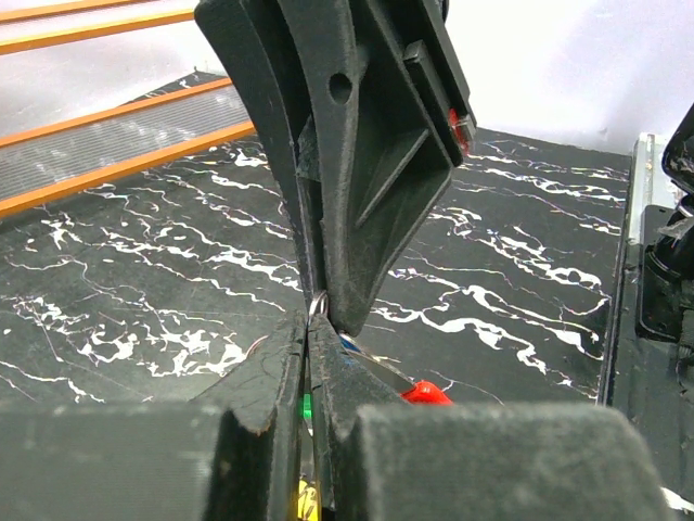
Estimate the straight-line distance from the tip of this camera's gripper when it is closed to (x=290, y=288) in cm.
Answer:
25.6

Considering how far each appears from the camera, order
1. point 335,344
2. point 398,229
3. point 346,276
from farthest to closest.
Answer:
point 398,229 → point 346,276 → point 335,344

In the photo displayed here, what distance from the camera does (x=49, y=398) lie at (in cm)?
30.7

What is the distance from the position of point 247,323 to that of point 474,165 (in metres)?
0.35

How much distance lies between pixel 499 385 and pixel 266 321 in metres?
0.18

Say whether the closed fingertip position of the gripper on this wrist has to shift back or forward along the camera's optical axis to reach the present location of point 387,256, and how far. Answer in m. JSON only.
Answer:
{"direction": "forward", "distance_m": 0.023}

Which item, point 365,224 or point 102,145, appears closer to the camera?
point 365,224

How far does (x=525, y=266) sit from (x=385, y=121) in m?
0.31

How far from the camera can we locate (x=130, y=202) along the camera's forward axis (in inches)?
19.65

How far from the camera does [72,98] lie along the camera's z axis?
66.0 cm

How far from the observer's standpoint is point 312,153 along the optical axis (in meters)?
0.16

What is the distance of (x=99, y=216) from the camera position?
18.70 inches

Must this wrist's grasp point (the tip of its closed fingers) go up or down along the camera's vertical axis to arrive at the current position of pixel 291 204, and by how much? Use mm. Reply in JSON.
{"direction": "up", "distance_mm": 39}

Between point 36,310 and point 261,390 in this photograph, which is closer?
point 261,390

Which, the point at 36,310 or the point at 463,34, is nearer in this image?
the point at 36,310

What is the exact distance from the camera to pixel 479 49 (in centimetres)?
65.5

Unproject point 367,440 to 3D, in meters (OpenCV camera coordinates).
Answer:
(0.001, 0.014, 0.036)

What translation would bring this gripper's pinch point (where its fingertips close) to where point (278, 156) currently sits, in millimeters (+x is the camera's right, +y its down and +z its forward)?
(-11, -56, 16)

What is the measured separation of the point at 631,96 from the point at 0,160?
0.80 m

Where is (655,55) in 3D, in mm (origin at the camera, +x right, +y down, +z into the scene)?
(370, -246, 588)

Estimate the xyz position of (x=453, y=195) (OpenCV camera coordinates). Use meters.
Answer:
(0.116, -0.071, 0.525)

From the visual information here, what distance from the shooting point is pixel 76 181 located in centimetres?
48.5

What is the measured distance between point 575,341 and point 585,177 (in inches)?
10.87

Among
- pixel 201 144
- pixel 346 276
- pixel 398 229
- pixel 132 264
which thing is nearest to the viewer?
pixel 346 276

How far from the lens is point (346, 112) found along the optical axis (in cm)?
14.6

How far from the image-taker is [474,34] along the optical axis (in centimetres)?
64.7

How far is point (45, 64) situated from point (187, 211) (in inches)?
13.84
